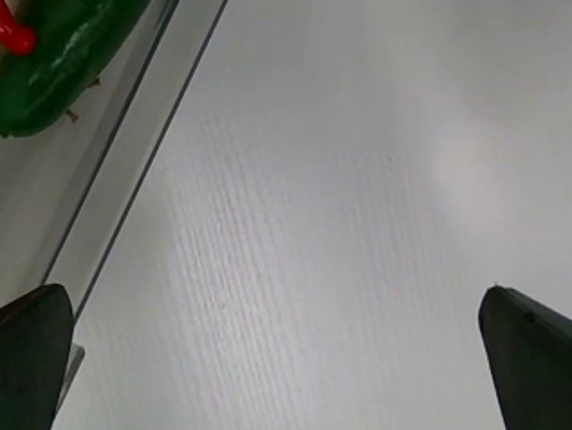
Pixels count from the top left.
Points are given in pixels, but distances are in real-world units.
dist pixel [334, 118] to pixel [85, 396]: 7.0 inches
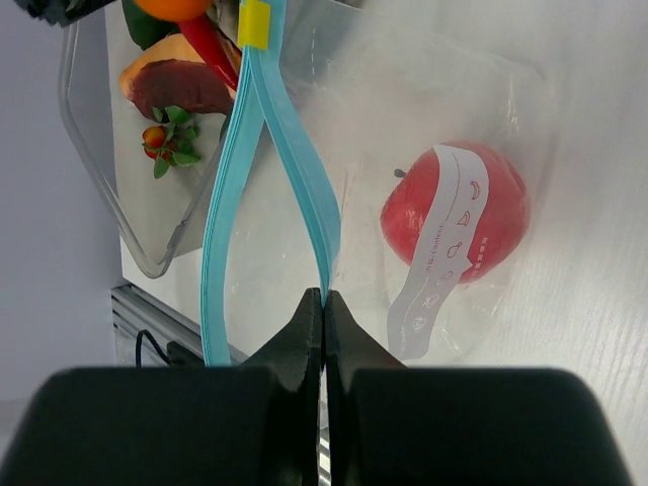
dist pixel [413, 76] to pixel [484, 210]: 5.6 inches
